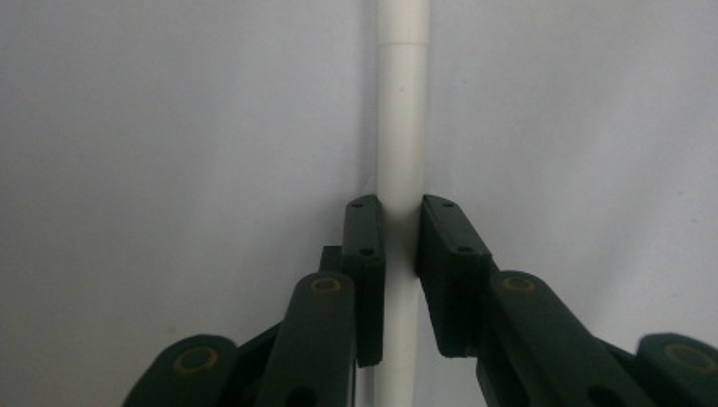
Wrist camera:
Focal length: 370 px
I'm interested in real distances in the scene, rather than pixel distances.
Between point x=579, y=102 and point x=185, y=95, the distance is 11.4 cm.
Between point x=207, y=185 and point x=593, y=306, the distance is 13.8 cm.
Between point x=229, y=141 and point x=525, y=287, the distance is 8.6 cm.
In this image, the depth of point x=207, y=185 is roughly 11.1 cm.
The nearer to the camera, of point x=525, y=287 and point x=229, y=141, is point x=525, y=287.
